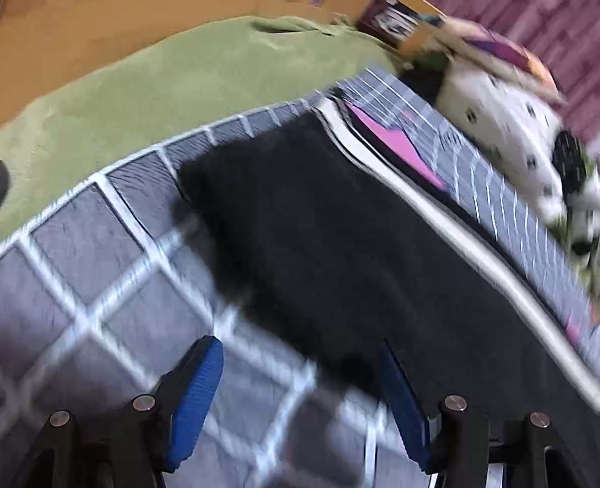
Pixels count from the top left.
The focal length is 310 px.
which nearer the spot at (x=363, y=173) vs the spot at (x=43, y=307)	The spot at (x=43, y=307)
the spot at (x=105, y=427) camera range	0.061 m
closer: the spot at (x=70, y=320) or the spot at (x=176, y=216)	The spot at (x=70, y=320)
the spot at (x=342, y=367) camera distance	0.129 m
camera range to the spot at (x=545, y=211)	0.546 m
